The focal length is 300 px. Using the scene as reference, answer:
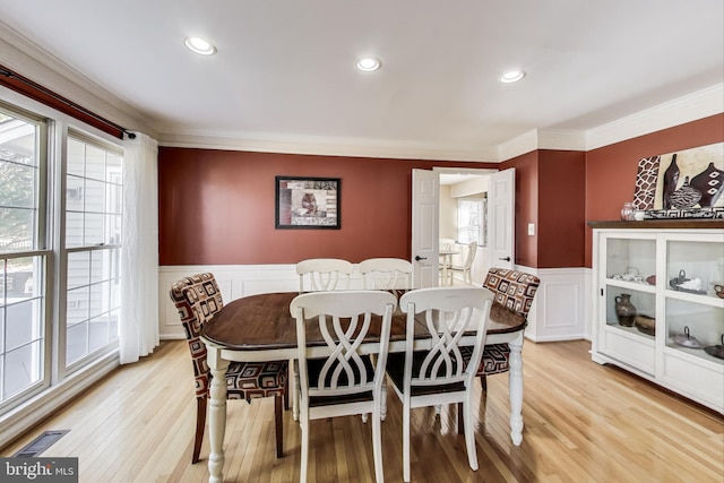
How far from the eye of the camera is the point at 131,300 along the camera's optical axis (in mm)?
2809

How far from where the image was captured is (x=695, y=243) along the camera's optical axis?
223cm

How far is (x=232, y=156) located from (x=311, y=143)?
92cm

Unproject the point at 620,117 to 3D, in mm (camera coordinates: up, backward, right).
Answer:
(1213, -2965, 2520)

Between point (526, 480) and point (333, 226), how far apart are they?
2836mm

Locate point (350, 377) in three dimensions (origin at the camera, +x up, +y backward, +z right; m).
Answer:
(-0.65, -1.46, -0.06)

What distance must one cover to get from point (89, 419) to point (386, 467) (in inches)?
77.7

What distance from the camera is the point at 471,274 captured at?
21.3ft

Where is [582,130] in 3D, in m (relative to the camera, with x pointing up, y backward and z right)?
(1.22, -3.35, 2.42)

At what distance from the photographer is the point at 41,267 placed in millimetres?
2068

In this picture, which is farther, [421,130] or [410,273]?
[421,130]

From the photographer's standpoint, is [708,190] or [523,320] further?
[708,190]

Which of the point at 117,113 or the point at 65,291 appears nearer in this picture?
the point at 65,291

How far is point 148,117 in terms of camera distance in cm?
303

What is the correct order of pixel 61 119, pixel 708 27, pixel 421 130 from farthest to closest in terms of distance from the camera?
1. pixel 421 130
2. pixel 61 119
3. pixel 708 27

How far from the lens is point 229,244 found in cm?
354

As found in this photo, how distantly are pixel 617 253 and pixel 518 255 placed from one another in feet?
3.34

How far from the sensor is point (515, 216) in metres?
3.71

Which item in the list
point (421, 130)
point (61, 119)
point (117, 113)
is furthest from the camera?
point (421, 130)

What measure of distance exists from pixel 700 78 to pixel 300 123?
10.6 ft

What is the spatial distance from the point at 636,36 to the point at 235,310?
2.84m

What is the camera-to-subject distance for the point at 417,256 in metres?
3.79

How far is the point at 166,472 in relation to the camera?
5.18ft
